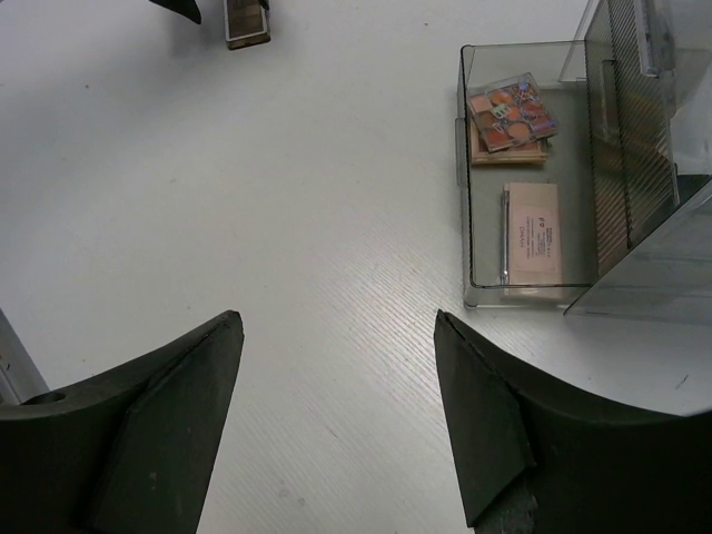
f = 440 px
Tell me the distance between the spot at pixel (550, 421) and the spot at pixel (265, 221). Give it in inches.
14.9
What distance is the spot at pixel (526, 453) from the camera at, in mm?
72
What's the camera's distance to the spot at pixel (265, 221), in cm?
41.7
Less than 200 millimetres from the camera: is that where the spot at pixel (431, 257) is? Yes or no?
No
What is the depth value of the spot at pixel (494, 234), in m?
0.385
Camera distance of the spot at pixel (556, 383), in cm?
8.8
